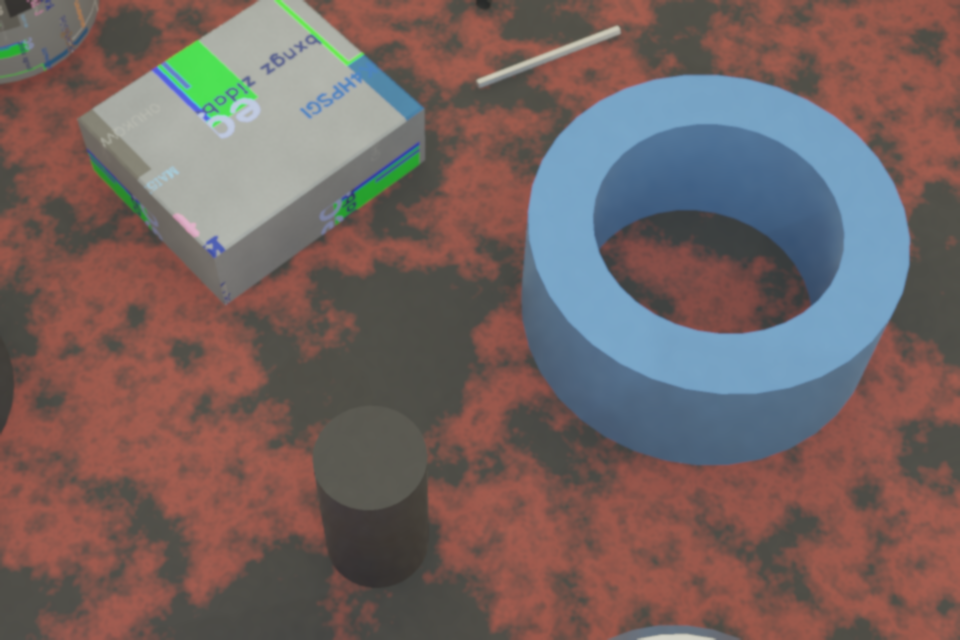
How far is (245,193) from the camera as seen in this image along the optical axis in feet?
1.634

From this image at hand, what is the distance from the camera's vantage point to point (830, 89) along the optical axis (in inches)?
22.15

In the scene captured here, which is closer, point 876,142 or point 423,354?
point 423,354

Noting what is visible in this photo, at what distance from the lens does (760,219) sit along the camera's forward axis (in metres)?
0.526

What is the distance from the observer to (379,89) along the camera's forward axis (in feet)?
1.706

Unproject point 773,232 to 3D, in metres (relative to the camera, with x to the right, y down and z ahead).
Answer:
(0.098, -0.029, 0.526)

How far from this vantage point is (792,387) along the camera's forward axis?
17.63 inches

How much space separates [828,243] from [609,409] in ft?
0.290

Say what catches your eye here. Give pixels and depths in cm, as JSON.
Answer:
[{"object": "box", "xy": [254, 142], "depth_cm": 50.8}]

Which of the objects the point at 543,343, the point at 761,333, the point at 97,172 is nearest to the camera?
the point at 761,333

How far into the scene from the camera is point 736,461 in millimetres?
486

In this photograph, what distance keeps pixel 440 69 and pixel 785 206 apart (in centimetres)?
13.6

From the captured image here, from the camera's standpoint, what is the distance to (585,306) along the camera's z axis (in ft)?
1.507

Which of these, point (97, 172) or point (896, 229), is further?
point (97, 172)

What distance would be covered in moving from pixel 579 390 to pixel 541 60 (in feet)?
0.463

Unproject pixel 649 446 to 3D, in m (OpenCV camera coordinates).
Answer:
(0.052, 0.039, 0.483)

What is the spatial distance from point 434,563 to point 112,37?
0.765ft

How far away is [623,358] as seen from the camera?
0.451 meters
